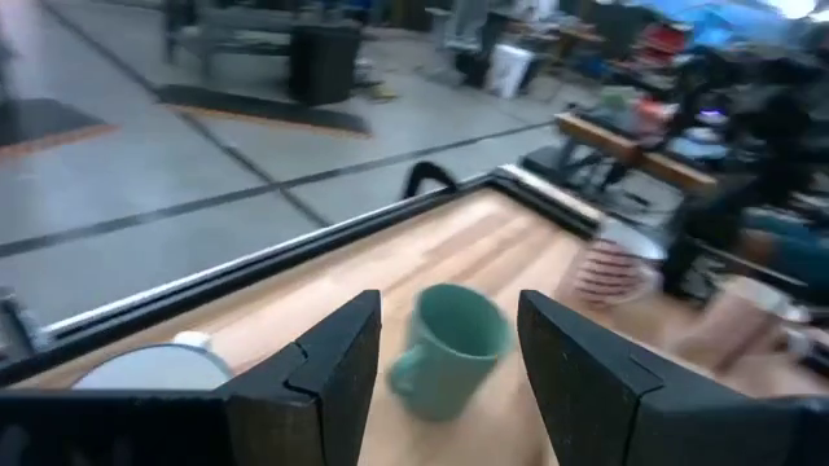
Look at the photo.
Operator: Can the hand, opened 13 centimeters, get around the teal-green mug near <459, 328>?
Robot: yes
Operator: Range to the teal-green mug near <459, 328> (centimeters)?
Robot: 40.5 centimeters
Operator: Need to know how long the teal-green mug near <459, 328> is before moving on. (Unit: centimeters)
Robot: 11.8 centimeters
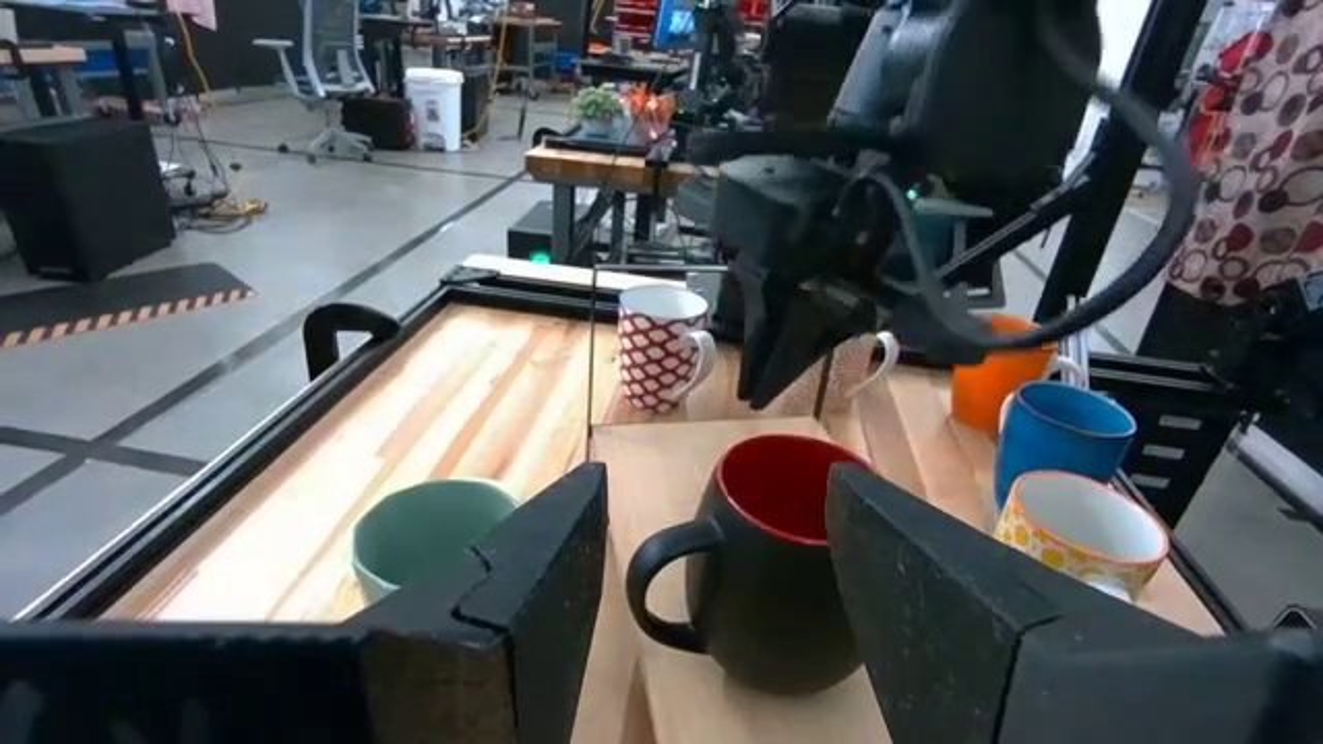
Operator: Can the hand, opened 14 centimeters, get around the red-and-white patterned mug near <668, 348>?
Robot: yes
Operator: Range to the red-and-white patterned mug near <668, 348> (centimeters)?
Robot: 62.1 centimeters
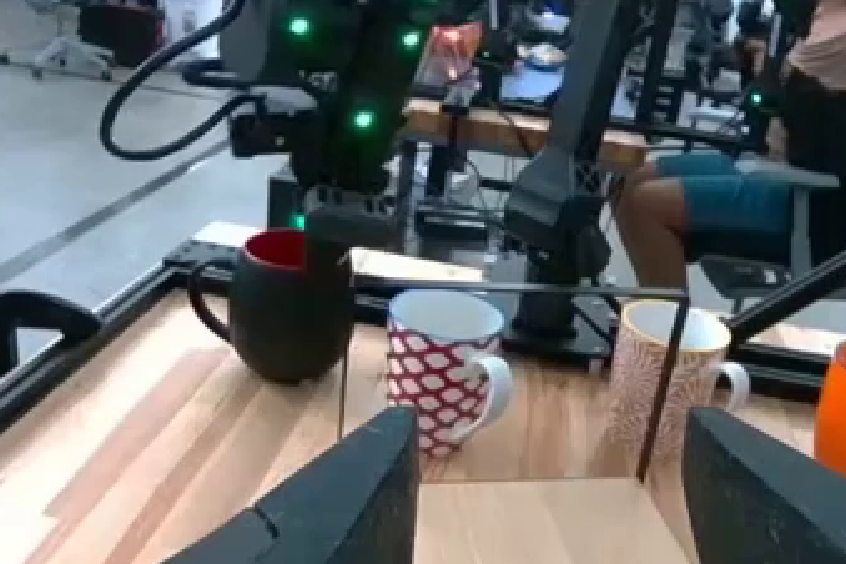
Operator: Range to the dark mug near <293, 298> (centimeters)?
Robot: 62.0 centimeters
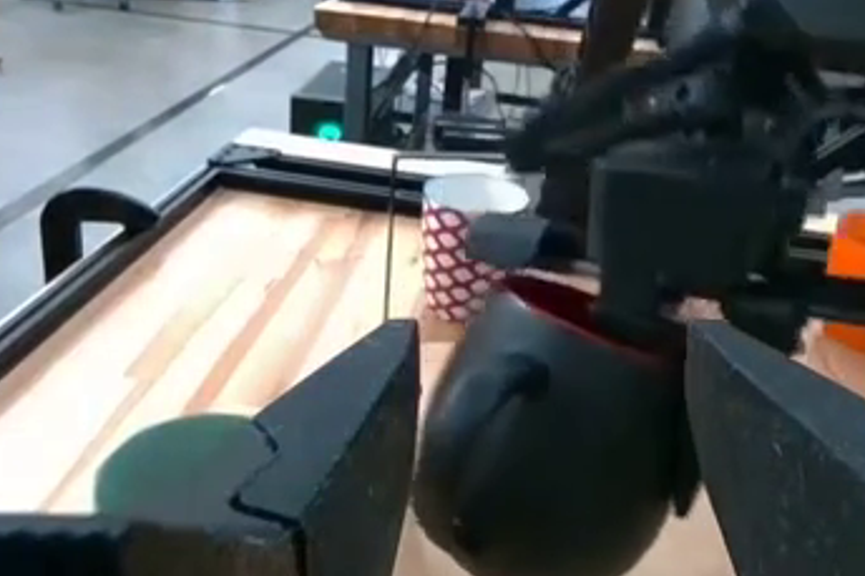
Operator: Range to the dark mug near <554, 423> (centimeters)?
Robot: 28.6 centimeters
